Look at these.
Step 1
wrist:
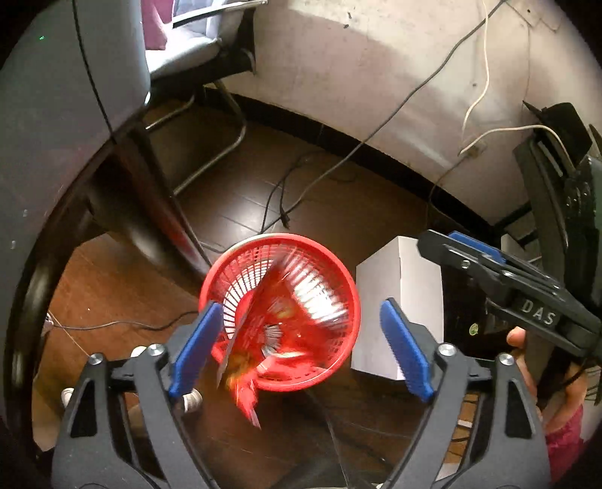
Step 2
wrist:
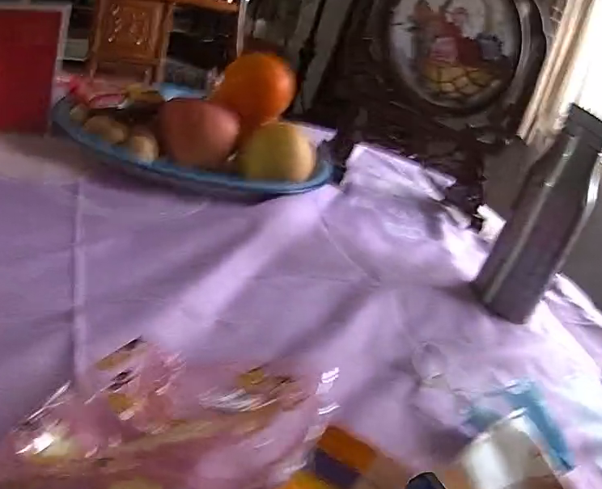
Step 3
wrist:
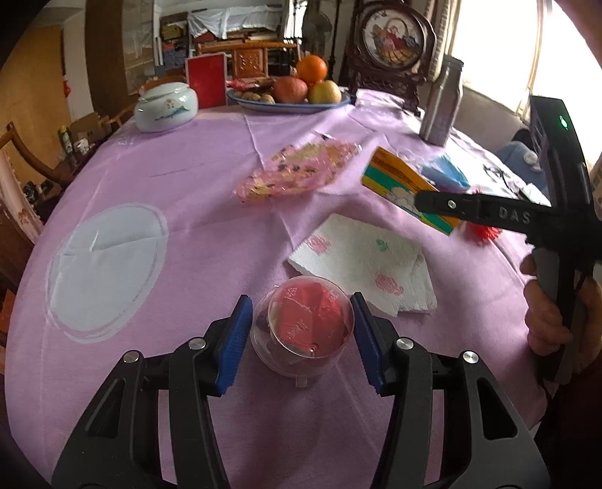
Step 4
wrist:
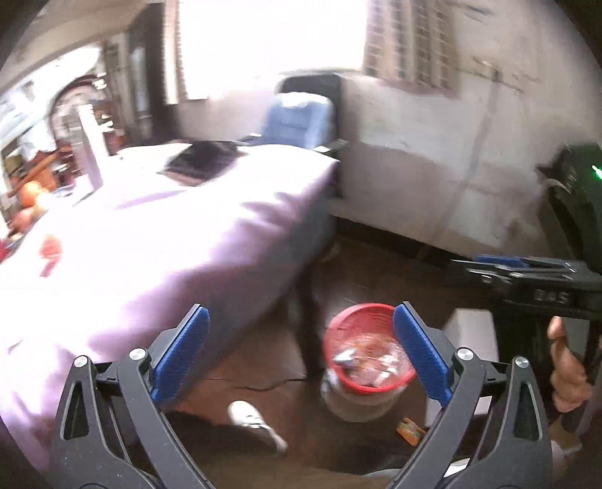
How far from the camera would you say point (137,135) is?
167.8 cm
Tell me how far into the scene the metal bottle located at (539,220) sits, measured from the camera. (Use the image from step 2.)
41.3 cm
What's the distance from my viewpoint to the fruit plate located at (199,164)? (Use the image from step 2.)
45.6 cm
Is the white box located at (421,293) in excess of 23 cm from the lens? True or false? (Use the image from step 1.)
true
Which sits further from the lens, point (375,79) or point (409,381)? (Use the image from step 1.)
point (375,79)
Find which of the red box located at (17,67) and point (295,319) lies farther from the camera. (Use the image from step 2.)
the red box located at (17,67)
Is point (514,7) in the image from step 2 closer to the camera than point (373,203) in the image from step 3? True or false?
false
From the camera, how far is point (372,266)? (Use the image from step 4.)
113.8 cm
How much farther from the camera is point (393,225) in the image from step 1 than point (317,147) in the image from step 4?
15.6 cm
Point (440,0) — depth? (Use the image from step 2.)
54.3 cm
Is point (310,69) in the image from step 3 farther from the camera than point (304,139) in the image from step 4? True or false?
false
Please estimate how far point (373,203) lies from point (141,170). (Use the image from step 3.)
30.2 cm
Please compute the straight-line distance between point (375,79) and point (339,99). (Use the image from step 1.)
15.9 cm
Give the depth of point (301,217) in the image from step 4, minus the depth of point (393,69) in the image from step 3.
-24.8 cm
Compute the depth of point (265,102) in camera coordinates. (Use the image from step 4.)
106.1 cm
